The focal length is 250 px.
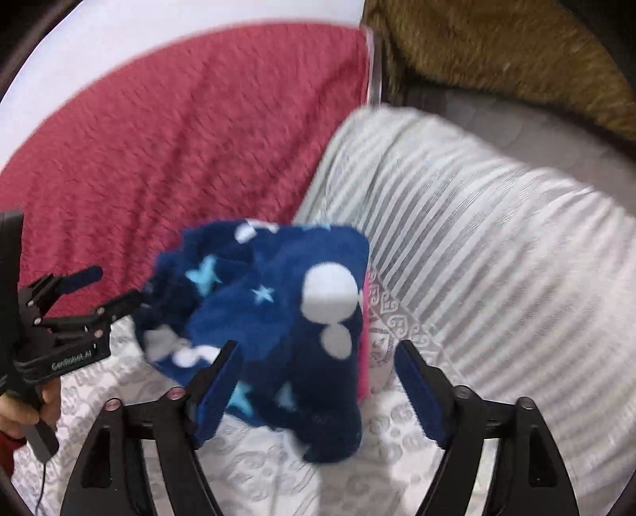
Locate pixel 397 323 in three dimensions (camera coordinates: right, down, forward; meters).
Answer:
(0.099, 0.058, 0.291)

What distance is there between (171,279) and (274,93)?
1.065 ft

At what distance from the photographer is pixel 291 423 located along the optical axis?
0.547 ft

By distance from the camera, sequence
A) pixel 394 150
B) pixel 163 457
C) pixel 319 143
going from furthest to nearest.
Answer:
pixel 319 143
pixel 394 150
pixel 163 457

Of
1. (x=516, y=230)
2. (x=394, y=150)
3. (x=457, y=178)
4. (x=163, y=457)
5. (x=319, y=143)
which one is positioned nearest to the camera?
(x=163, y=457)

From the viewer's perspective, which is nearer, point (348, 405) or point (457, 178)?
point (348, 405)

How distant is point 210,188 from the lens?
1.119 feet

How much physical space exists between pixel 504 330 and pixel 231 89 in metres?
0.477

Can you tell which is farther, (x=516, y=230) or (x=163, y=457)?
(x=516, y=230)

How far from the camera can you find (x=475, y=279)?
19.7 cm

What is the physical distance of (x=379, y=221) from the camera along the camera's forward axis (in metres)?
0.308

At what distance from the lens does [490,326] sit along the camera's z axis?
0.599ft

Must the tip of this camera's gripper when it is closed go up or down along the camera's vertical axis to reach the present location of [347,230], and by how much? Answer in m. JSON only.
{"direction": "up", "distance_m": 0.086}

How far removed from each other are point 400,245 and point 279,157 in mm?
237

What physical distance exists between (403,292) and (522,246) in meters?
0.157

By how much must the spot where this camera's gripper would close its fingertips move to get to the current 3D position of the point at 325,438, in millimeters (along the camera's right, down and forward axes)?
(4, 91, 33)

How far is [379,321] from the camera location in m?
0.307

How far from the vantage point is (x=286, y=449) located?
0.199 m

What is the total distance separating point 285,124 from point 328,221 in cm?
17.9

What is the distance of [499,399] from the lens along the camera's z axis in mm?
166

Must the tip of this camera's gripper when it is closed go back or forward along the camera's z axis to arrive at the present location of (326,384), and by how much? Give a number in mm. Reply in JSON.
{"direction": "forward", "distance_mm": 43}

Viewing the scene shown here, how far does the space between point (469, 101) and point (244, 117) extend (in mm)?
474

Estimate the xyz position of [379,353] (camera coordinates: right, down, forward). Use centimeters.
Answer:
(7.3, 9.2, 27.6)

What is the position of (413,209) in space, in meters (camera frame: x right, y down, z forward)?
(0.109, -0.077, 0.259)

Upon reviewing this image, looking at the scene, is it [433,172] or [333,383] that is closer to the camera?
[333,383]

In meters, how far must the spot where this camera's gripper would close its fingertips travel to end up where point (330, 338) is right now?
0.060

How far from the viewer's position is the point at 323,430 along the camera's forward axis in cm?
16.2
